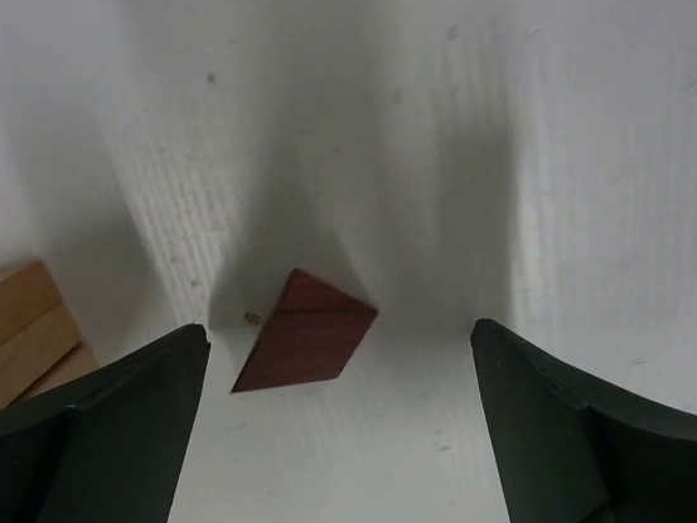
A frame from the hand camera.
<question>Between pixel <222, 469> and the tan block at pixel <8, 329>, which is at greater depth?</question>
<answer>pixel <222, 469></answer>
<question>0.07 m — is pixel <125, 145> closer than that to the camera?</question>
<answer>no</answer>
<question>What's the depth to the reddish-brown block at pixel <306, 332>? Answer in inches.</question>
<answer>5 in</answer>
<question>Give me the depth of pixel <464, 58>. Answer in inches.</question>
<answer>5 in</answer>
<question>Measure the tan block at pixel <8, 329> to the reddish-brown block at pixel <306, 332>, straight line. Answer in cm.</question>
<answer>8 cm</answer>
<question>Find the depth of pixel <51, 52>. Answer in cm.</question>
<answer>13 cm</answer>
